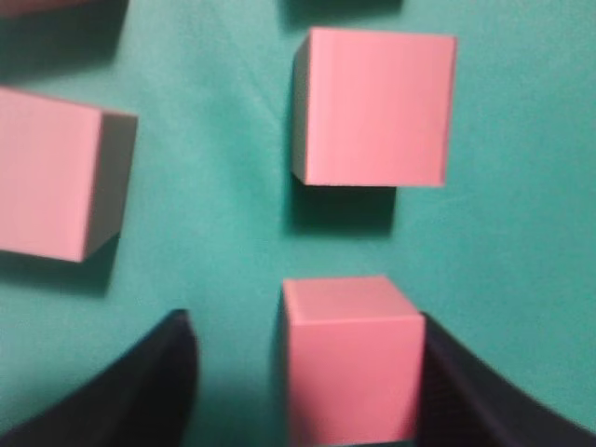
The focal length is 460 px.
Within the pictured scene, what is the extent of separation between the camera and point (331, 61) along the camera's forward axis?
3.56 inches

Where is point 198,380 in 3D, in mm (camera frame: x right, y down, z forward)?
(-28, 48, 127)

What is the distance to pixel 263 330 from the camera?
0.129 m

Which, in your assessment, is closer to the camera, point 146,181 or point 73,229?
point 73,229

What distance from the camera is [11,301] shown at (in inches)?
4.71

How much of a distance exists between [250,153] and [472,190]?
63mm

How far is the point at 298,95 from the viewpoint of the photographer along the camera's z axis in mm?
108

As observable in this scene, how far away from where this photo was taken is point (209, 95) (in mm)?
116

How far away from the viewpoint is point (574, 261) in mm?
137

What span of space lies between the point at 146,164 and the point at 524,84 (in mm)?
103

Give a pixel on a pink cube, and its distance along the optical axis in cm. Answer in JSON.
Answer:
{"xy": [349, 358], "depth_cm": 10.2}

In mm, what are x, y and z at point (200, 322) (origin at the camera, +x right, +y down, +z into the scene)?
(-27, 32, 126)

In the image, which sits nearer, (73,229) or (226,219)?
(73,229)

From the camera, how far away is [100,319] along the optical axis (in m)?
0.123

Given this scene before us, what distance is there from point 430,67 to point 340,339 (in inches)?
2.38

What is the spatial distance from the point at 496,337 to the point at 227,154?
9.6 cm

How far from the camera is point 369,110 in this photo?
9.3 cm

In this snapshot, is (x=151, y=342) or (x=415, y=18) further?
(x=415, y=18)
